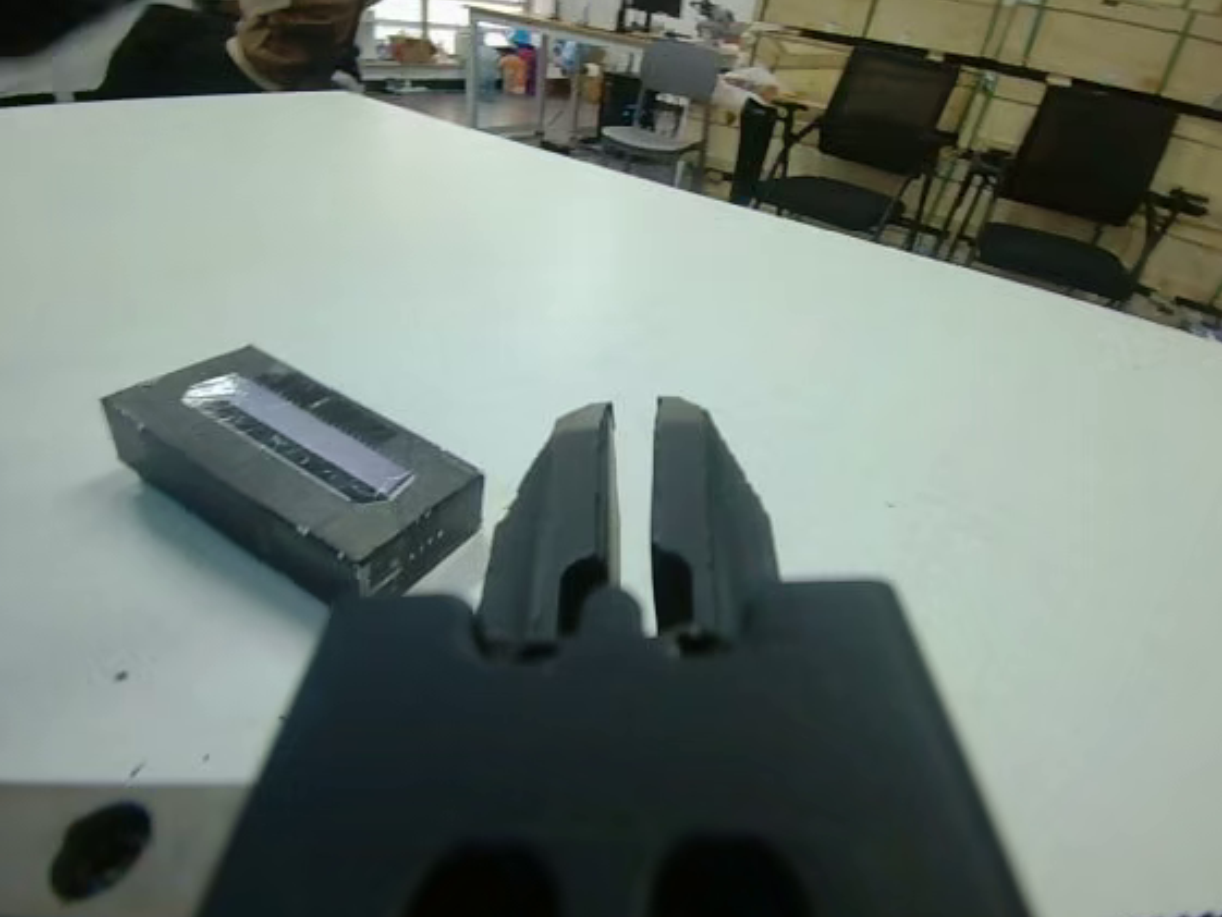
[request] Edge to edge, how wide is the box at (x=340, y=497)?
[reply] about 6 centimetres
